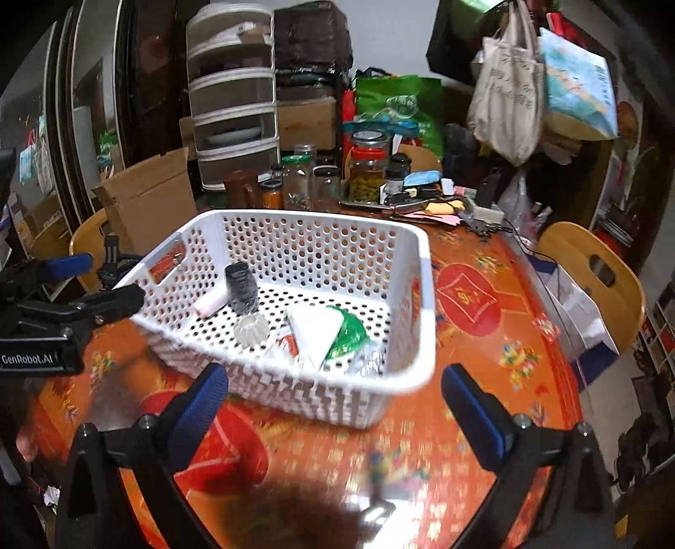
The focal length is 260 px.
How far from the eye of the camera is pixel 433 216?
0.55 metres

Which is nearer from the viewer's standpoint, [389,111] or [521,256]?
[521,256]

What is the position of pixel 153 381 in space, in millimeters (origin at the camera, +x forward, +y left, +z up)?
(262, 236, -118)

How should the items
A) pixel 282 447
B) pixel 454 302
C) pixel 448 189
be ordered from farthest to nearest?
pixel 448 189 > pixel 454 302 > pixel 282 447

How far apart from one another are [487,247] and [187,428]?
60.3 cm

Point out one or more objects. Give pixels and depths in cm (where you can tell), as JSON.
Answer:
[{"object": "small white roll", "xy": [211, 304], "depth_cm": 32.9}, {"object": "cardboard box", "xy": [148, 203], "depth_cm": 44.2}, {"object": "crinkly clear wrapper", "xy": [367, 359]}, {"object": "dark fuzzy roll", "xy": [241, 287], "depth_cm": 30.6}, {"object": "white basket", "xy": [414, 296]}]

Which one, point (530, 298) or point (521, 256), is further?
point (521, 256)

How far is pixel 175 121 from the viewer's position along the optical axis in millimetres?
878

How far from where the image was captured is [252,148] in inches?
22.22

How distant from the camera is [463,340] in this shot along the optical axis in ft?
1.03

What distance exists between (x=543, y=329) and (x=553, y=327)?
31 millimetres

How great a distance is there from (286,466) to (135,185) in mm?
573

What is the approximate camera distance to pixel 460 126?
2.866 ft

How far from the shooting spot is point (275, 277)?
1.243 ft

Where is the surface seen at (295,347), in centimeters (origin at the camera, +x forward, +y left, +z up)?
(28.6, 4.4, -6.5)

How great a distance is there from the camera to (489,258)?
0.47 metres

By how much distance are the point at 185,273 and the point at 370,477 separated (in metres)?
0.33

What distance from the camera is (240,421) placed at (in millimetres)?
237
